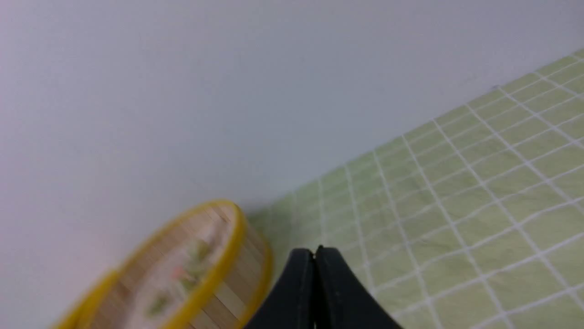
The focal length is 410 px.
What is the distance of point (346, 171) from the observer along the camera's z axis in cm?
62.1

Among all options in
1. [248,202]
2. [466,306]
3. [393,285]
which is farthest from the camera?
[248,202]

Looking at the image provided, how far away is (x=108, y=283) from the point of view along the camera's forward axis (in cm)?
62.4

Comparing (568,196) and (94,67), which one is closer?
(568,196)

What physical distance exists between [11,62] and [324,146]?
0.469 m

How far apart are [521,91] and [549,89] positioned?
0.117 feet

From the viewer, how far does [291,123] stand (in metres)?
0.615

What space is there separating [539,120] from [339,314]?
464mm

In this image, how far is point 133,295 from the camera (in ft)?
2.036

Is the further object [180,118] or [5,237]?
[5,237]

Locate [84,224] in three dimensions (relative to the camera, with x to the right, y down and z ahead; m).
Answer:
(-0.378, 0.092, 0.726)

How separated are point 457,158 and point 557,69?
18.5 cm

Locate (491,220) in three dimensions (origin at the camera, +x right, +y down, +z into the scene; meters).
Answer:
(0.173, 0.044, 0.376)

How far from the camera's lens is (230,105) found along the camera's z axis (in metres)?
0.607

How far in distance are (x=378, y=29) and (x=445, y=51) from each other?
0.094 m

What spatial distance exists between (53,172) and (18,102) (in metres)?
0.121

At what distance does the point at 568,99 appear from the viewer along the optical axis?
0.462 m

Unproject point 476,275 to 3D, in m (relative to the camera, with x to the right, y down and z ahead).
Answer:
(0.143, 0.084, 0.339)

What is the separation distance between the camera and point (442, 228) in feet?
1.328

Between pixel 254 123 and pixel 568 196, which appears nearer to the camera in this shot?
pixel 568 196

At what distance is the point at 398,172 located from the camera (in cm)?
53.5

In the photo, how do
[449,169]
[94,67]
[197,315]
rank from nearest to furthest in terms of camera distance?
[197,315] < [449,169] < [94,67]

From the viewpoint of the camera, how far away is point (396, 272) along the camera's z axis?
393mm
